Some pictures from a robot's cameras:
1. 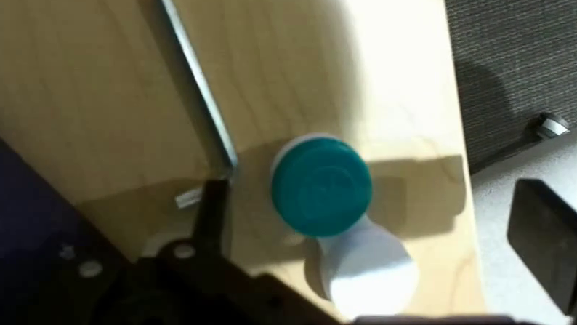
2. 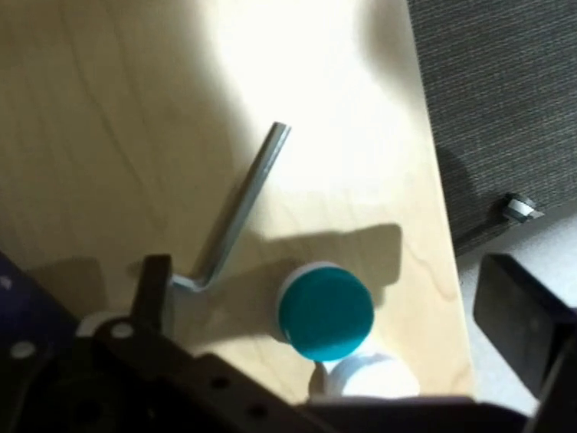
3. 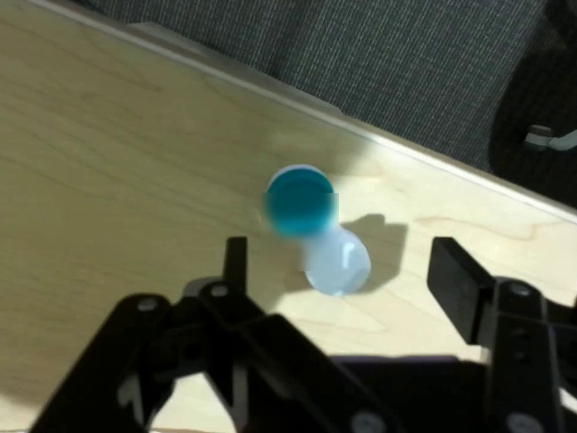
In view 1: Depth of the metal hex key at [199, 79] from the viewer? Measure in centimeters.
15.5 cm

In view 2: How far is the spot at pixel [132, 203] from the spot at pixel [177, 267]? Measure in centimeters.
2.6 cm

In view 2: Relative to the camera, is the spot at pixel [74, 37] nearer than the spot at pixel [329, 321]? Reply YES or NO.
YES

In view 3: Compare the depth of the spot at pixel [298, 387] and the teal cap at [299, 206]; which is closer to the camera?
the spot at pixel [298, 387]

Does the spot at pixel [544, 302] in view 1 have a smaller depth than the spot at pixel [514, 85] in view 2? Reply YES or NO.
YES

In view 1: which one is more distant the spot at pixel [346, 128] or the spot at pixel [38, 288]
the spot at pixel [346, 128]

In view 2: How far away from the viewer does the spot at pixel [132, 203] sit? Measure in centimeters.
16.6 cm

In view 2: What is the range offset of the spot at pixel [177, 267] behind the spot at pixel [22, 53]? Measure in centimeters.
3.0 cm

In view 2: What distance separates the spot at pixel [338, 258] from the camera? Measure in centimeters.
19.3 cm

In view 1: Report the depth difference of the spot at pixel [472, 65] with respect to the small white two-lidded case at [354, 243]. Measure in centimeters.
87.6 cm

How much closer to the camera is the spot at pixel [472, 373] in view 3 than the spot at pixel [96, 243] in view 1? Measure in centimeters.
6.1 cm

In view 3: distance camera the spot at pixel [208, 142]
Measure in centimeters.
18.8 cm

